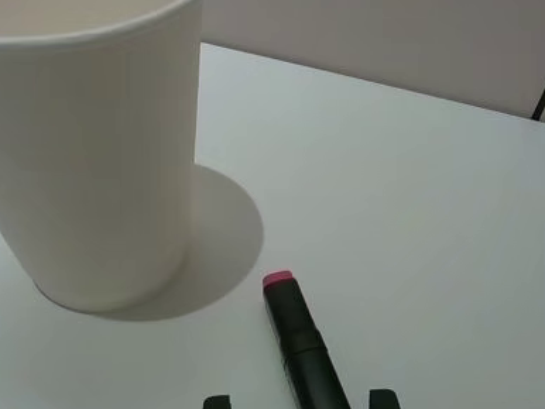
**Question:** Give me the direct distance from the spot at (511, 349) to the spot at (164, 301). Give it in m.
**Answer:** 0.137 m

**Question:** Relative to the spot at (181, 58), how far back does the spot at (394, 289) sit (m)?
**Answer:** 0.066 m

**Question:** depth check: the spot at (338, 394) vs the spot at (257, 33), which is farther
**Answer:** the spot at (257, 33)

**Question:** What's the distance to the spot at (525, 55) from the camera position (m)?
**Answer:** 0.313 m

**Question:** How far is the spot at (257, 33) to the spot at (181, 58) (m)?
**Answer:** 0.208 m

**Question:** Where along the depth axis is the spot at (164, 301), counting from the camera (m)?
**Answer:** 0.220 m

